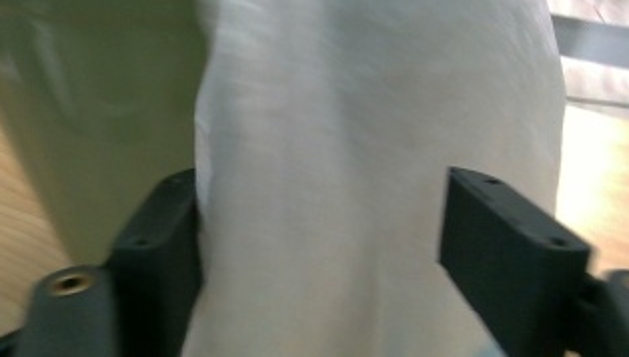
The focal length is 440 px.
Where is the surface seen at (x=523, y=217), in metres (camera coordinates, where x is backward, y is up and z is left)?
(-0.086, -0.007, -0.040)

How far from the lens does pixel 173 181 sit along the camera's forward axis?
0.095 metres

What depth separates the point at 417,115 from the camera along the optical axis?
0.146 metres

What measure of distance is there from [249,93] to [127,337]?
51mm

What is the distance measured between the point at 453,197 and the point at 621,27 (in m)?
1.840

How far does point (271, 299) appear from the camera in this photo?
97 mm

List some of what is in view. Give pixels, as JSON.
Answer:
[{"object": "hanging bag", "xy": [365, 85]}]

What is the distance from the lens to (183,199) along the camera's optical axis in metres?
0.086

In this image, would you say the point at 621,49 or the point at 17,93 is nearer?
the point at 17,93

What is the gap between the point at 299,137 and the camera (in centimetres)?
9.8

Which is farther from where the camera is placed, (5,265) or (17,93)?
(5,265)

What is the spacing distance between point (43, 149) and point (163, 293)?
3.97 inches

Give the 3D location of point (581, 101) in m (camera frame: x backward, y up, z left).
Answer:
(-1.924, 0.331, -1.142)

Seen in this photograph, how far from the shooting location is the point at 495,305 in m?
0.087

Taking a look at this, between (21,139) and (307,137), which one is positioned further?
(21,139)

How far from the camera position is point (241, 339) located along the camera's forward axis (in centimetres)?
9.4

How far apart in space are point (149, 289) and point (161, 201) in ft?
0.067

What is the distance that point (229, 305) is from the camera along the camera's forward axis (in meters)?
0.092
